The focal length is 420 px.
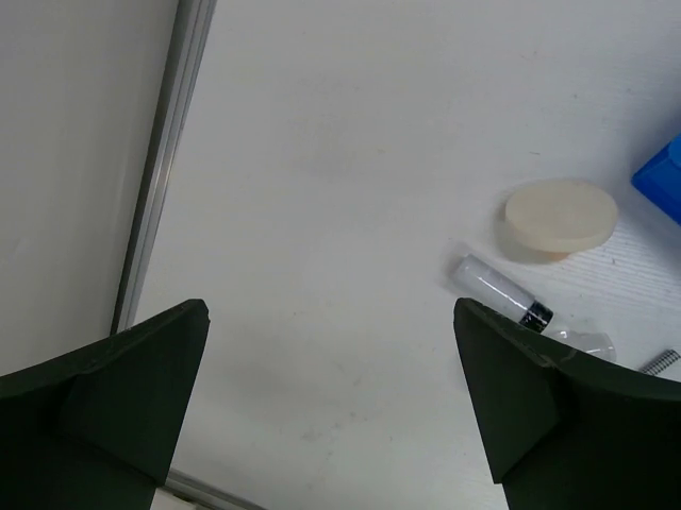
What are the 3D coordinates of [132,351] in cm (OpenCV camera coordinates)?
(-5.1, 2.2, 9.9)

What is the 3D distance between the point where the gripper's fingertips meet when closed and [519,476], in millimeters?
79

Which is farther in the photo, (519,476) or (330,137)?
(330,137)

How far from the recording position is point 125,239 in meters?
0.576

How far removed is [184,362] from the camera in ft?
0.430

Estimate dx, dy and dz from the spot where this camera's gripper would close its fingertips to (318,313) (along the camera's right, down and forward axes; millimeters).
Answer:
(-21, 40, 295)

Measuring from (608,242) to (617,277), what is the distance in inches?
1.29

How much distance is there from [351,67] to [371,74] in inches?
1.01

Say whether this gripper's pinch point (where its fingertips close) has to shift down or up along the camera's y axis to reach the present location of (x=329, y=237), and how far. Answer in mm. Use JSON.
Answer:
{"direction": "up", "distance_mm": 41}

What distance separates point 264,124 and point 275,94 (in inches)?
1.49

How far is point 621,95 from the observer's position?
38.5cm

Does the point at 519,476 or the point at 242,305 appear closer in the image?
the point at 519,476

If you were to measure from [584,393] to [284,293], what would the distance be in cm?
40.1

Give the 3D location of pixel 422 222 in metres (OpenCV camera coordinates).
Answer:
(0.081, -0.039, 0.424)

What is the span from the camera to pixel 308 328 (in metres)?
0.446

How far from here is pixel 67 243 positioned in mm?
492

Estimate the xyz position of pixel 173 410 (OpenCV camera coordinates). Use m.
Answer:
(-0.050, 0.044, 0.123)

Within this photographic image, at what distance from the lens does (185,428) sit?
0.475 meters

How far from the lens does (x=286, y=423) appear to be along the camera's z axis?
0.444 metres

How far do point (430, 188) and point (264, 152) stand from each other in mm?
194

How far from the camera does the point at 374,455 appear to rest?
1.370 feet

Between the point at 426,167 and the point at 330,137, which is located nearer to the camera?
the point at 426,167

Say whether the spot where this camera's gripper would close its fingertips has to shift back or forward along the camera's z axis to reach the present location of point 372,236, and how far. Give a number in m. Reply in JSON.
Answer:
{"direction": "forward", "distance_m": 0.286}

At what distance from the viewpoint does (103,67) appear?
1.610 feet
